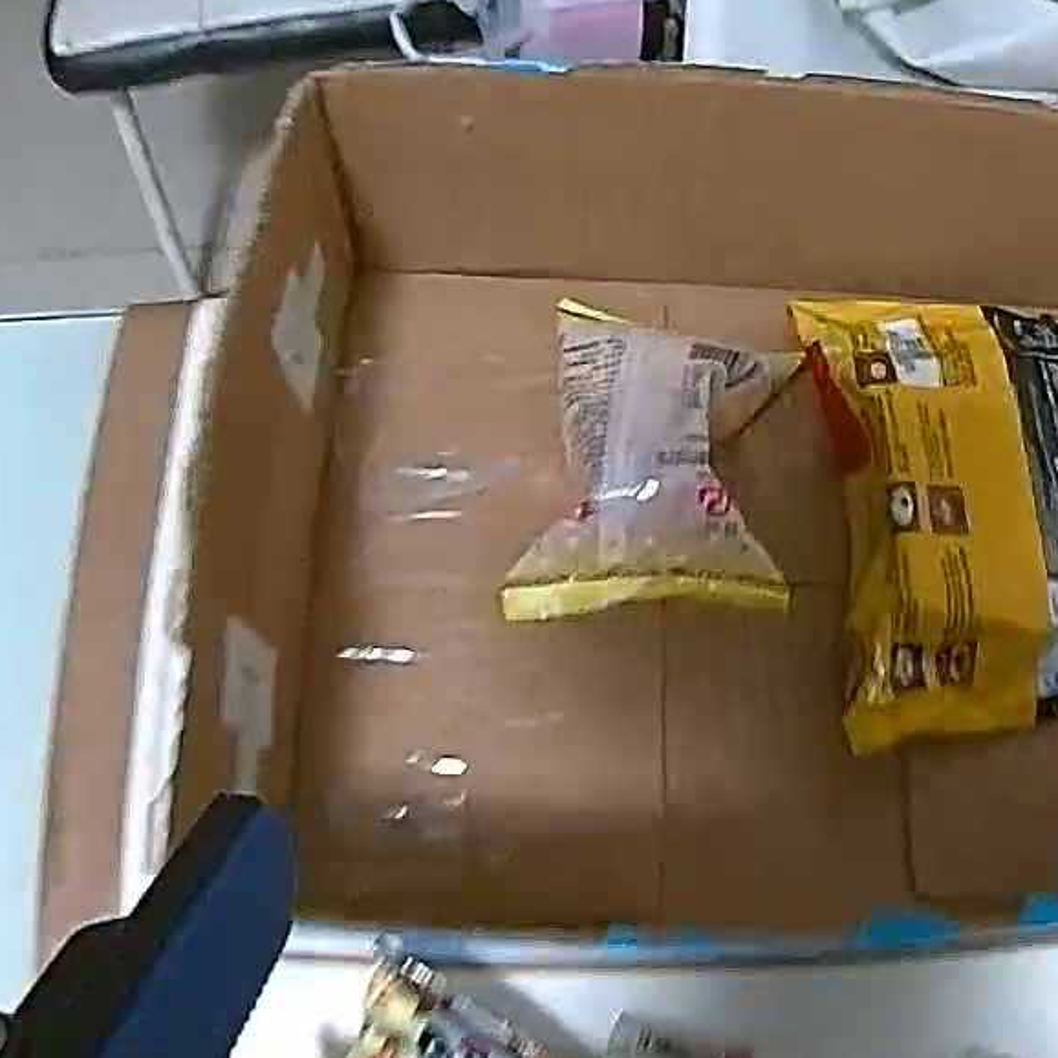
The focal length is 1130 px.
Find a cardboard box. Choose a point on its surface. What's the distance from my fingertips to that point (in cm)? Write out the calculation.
Where the fingertips would meet: at (672, 788), depth ≈ 13.1 cm
Cardboard box: at (467, 767), depth ≈ 34.1 cm
Ahead = object depth - fingertip depth = 34.1 - 13.1 = 21.0 cm
Right of the fingertips ≈ -6.4 cm
Down from the fingertips ≈ 5.0 cm
Distance = sqrt(ahead^2 + right^2 + down^2) = sqrt(21.0^2 + (-6.4)^2 + 5.0^2) = 22.5 cm
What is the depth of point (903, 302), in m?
0.423
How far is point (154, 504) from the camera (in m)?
0.372
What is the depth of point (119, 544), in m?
0.364
